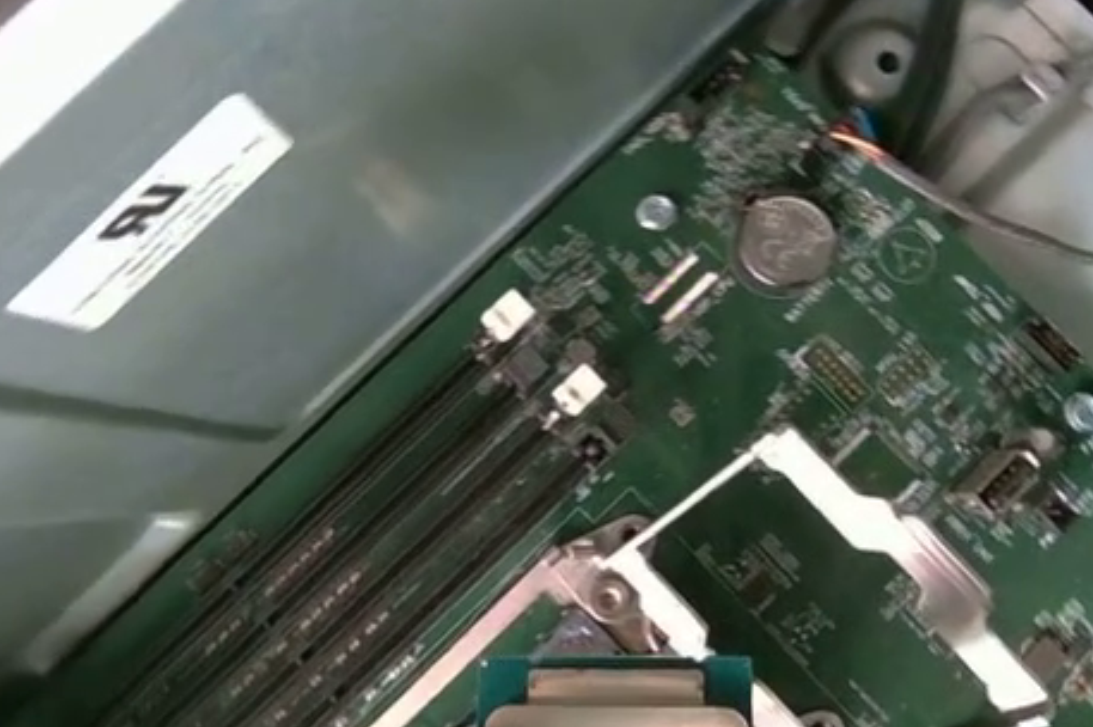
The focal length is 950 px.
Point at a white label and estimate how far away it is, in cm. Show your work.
Pixel: (235, 142)
Opposite edges: (47, 322), (263, 116)
Span in pixels = √((263 − 47)² + (322 − 116)²) = 298 px
Actual span ≈ 3.0 cm
Depth = focal length × actual span ÷ span in pixels = 950 × 3.0 ÷ 298 = 9.6 cm
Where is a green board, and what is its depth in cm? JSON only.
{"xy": [905, 362], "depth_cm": 20.2}
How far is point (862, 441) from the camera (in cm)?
20.1
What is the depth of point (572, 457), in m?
0.196
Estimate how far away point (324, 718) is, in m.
0.193
